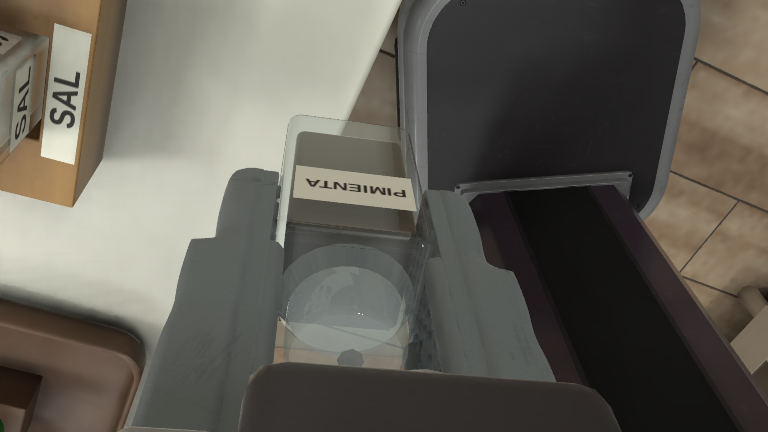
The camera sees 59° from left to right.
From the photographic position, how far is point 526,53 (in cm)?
90.0

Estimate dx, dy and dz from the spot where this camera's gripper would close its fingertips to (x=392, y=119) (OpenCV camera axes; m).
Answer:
(0.024, -0.176, 1.051)

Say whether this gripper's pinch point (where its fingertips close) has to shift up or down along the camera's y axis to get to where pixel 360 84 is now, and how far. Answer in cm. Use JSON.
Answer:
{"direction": "up", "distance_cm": 5.0}

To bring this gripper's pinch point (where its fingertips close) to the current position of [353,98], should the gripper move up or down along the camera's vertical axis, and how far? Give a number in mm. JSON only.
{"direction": "up", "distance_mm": 46}

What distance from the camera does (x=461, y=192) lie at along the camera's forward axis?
3.274 ft

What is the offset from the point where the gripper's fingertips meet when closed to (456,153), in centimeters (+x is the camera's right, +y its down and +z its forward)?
(11.4, -9.4, 81.7)

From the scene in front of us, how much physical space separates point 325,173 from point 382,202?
1.5 centimetres

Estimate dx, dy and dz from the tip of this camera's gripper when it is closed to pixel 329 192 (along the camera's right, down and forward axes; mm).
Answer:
(-2, -8, -18)

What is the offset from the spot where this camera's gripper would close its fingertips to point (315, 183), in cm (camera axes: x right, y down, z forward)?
(-0.5, -1.0, -1.6)

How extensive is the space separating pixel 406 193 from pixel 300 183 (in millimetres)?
23

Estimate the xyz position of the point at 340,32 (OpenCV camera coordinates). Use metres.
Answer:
(-0.015, -0.063, 0.230)

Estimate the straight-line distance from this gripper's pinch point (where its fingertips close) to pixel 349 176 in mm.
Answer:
16

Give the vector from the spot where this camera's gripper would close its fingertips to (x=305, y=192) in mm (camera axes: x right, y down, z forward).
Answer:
(-7, -8, -19)

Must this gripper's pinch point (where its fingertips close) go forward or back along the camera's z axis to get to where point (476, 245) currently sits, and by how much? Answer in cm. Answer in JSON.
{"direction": "back", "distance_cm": 2.2}

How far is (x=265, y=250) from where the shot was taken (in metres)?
0.122

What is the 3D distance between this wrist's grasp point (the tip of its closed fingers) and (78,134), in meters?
0.102

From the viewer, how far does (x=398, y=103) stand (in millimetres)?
1090

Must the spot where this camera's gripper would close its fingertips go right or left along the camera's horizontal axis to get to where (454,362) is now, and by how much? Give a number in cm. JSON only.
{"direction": "right", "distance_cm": 2.0}

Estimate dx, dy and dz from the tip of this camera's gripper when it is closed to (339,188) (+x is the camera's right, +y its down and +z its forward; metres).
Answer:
(0.000, -0.009, -0.016)
